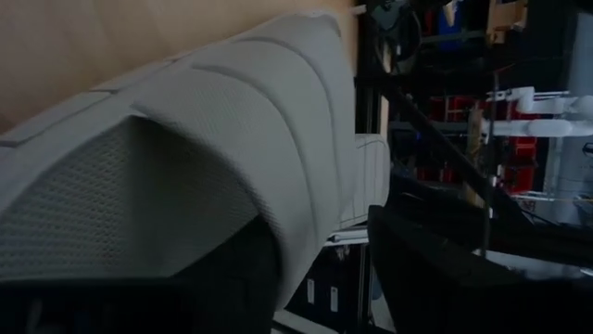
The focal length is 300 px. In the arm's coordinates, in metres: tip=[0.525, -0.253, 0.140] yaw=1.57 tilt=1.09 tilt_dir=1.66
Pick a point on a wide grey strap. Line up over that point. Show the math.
Wide grey strap: pixel (242, 139)
Where the gripper would land: (315, 220)
Offset right in the picture ≈ -0.027 m
Offset up in the picture ≈ 0.034 m
Picture right, in the arm's axes = (cos(yaw), sin(yaw)) = (cos(1.57), sin(1.57)) = (0.001, 1.000)
Picture up, in the arm's axes = (-sin(yaw), cos(yaw)) = (-1.000, 0.001)
Move = offset right · picture right + offset up · picture up = -0.027 · (0.001, 1.000) + 0.034 · (-1.000, 0.001) = (-0.034, -0.027) m
Goal = tip + move = (0.525, -0.253) + (-0.034, -0.027) = (0.491, -0.280) m
Length of the move = √((-0.034)² + (-0.027)²) = 0.043 m
Lined up to begin with (within 0.02 m)? 0.043 ≥ 0.02, so no
